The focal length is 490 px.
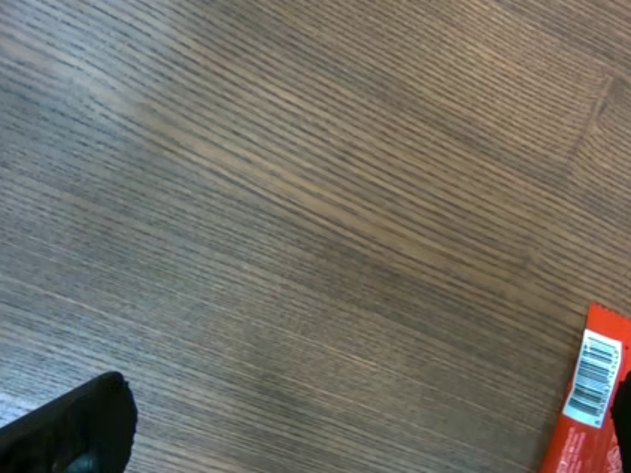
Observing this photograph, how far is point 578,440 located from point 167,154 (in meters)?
0.176

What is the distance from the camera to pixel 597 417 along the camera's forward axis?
166 millimetres

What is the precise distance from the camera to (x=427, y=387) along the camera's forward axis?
0.171m

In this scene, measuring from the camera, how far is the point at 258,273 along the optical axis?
0.551ft

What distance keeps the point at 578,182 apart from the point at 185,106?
0.141 m

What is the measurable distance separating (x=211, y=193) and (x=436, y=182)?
0.077 metres

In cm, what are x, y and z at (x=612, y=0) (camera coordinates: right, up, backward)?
(11.0, 8.8, -16.4)

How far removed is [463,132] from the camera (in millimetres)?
166

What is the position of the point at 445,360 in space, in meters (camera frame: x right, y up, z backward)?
(0.047, -0.045, -0.171)

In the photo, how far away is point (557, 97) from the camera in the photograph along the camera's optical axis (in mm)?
166

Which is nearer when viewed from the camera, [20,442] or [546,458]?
[20,442]

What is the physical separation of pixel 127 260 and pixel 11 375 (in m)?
0.051

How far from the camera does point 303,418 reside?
17.1 centimetres

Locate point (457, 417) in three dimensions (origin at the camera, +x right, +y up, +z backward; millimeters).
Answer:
(52, -66, -172)

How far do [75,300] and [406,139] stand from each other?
122 millimetres

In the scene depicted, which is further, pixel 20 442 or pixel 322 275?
pixel 322 275

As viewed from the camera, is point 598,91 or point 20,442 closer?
point 20,442

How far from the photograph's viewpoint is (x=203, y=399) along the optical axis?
0.558 feet

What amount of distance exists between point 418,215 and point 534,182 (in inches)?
1.78

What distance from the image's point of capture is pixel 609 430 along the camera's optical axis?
166mm

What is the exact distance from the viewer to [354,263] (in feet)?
0.552
